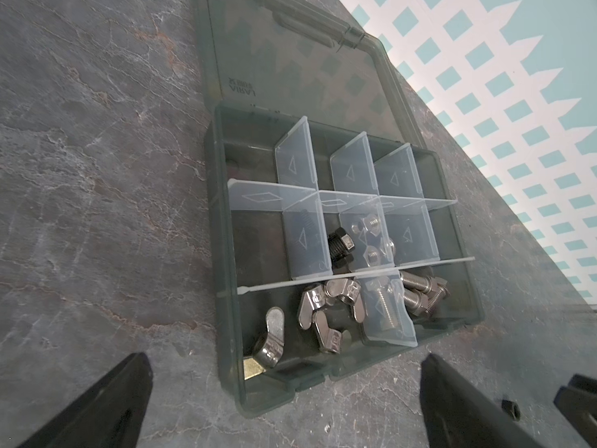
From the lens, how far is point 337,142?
28.6cm

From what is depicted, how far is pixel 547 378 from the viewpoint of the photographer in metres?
0.485

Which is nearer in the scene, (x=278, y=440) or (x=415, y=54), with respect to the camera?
(x=278, y=440)

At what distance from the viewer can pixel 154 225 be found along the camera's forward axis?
19.5cm

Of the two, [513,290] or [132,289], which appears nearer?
[132,289]

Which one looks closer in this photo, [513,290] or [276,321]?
[276,321]

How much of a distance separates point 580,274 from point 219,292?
2.960 feet

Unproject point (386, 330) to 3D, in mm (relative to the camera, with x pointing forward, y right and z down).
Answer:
(258, 79, 91)

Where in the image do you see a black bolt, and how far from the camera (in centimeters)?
[340, 245], 25.8 centimeters

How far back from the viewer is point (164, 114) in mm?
220

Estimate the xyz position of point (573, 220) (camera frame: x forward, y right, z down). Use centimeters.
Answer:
(61.1, 57.6, -0.8)

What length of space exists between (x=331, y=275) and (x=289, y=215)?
71 millimetres

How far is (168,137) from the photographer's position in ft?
0.714

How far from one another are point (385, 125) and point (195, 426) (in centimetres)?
39.0

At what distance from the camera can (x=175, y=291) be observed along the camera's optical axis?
193 millimetres

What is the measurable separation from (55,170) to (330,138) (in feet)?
0.741

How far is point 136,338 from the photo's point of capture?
0.569 ft

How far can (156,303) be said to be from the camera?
0.605 feet
